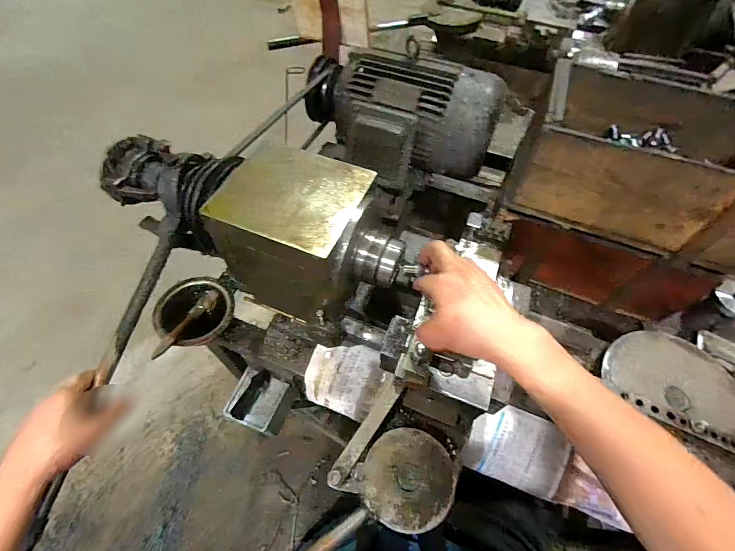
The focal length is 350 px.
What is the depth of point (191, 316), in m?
0.61
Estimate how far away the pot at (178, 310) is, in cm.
62.9
